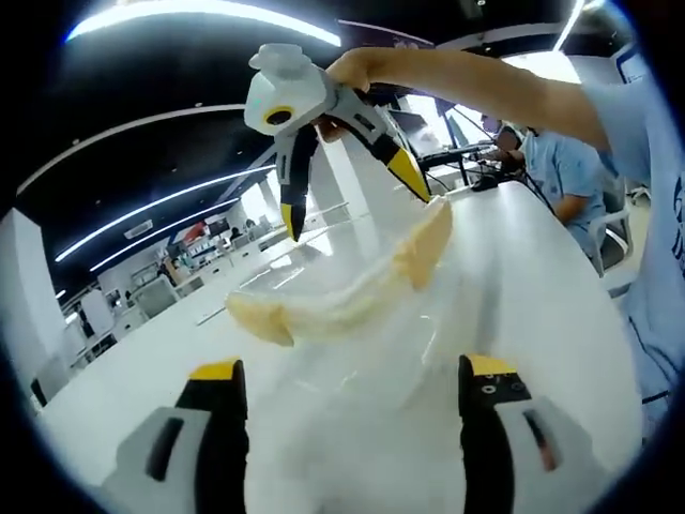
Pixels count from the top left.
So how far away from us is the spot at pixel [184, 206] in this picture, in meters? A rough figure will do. Along the camera's viewing axis, the spot at pixel [184, 206] is 4.97 m out.
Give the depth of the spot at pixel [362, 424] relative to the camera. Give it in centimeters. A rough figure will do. The distance between the lens and the spot at pixel [362, 424] is 10 cm.
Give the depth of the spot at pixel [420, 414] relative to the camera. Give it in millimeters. The estimated depth of the spot at pixel [420, 414] from the camera is 92 mm.
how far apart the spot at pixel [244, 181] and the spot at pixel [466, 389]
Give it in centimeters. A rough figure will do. From the spot at pixel [244, 181] to the spot at pixel [466, 389] it is 625 cm.
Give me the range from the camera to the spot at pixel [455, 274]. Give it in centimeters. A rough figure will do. Relative to the camera, the spot at pixel [455, 274] sits at a depth of 21 cm.
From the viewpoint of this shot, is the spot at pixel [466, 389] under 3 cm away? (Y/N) N
